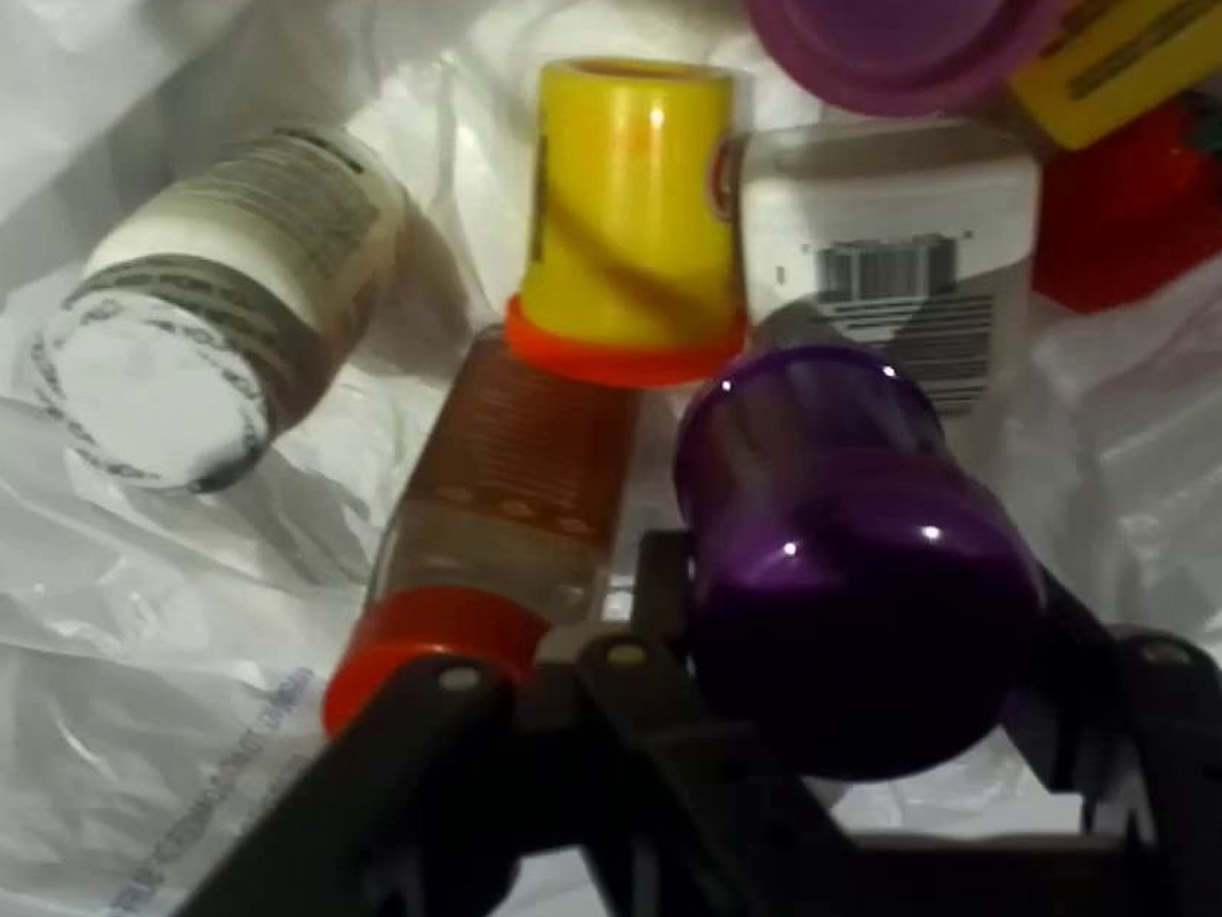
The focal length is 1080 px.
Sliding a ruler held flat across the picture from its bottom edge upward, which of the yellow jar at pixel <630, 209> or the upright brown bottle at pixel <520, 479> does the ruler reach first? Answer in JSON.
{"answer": "the upright brown bottle"}
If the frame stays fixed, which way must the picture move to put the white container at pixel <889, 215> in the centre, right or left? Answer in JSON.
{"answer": "left"}
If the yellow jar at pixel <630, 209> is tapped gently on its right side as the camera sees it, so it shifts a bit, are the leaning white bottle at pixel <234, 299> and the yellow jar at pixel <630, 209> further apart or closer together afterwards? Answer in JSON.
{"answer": "closer together"}
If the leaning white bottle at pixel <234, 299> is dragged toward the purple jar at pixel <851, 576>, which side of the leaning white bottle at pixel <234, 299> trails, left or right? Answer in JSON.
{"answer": "left"}
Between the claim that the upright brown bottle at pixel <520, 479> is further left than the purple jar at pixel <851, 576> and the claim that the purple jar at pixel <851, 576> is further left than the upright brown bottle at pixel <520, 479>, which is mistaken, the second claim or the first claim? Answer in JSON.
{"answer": "the second claim"}
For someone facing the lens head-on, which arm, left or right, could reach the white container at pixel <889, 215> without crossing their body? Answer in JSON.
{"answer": "left"}
